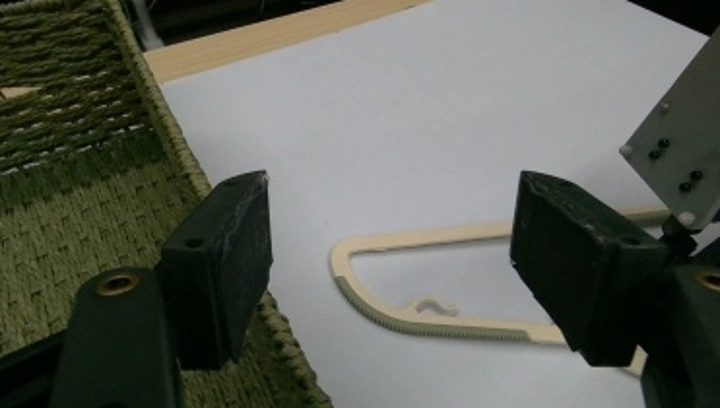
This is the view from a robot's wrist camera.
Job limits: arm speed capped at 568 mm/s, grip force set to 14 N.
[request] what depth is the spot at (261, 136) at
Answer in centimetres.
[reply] In this image, the depth of the spot at (261, 136) is roughly 36.4 centimetres.
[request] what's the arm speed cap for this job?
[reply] The arm speed is capped at 568 mm/s.
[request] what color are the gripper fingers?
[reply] The gripper fingers are black.
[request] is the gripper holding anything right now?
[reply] No, it's empty.
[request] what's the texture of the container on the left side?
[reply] It has a woven, rope-like texture.
